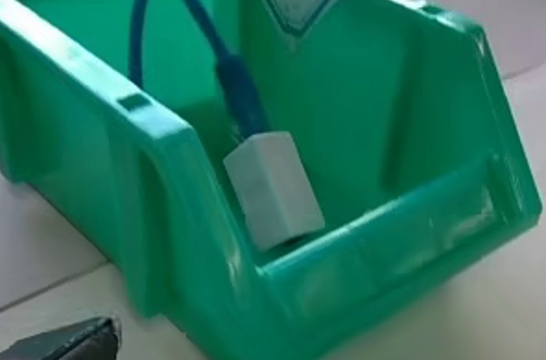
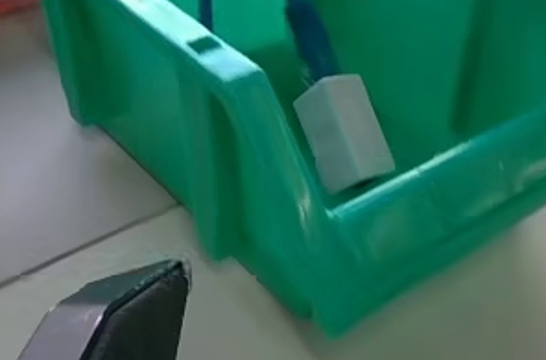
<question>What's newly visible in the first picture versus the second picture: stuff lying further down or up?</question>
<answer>up</answer>
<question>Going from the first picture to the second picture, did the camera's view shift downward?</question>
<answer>yes</answer>
